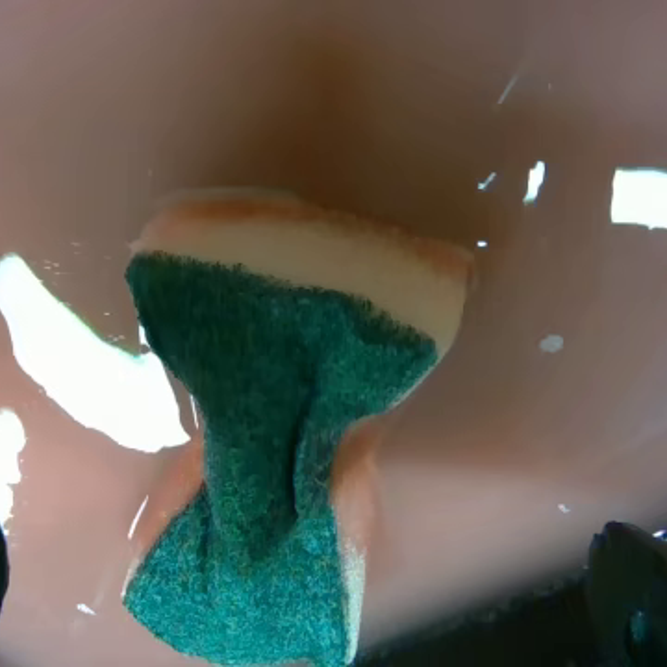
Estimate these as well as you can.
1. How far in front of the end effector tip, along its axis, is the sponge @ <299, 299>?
0.6 centimeters.
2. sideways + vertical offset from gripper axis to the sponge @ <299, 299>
Right by 0.1 centimeters, up by 4.0 centimeters.
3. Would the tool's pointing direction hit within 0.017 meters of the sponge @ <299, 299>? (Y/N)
N.
